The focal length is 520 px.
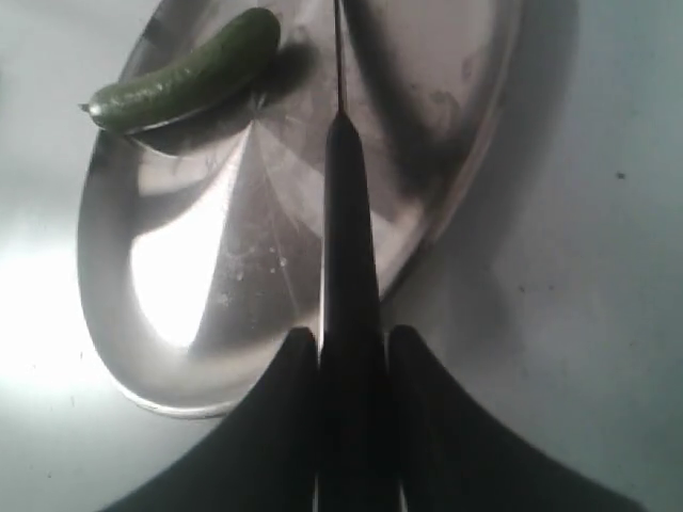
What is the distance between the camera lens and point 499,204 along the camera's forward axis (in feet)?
0.51

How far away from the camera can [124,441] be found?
24.5 cm

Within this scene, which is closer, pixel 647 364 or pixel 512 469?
pixel 512 469

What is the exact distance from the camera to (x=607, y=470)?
0.393 feet

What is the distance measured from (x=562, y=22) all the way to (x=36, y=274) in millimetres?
365

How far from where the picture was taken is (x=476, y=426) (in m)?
0.08

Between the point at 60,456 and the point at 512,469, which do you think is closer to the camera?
the point at 512,469

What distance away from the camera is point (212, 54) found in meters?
0.24

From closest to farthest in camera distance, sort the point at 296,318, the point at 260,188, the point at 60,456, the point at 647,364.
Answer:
1. the point at 647,364
2. the point at 296,318
3. the point at 260,188
4. the point at 60,456

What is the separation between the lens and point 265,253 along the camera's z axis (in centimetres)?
21.6

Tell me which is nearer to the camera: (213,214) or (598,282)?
(598,282)

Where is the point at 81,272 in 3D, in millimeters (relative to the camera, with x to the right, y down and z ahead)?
(-136, 20, 278)

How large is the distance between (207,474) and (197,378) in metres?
0.15

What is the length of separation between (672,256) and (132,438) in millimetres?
226

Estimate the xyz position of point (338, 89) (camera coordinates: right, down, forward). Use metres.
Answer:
(-0.001, -0.058, 0.211)

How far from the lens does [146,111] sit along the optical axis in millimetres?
274

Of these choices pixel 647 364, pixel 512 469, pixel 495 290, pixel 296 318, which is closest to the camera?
pixel 512 469

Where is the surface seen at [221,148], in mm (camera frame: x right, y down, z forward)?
(-59, -42, 261)

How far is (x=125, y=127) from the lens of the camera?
29.1 cm

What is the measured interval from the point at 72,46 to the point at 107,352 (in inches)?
14.01

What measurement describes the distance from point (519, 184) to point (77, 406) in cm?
25.4

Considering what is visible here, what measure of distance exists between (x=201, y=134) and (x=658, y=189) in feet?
0.70

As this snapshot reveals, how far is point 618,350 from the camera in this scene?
0.12 meters
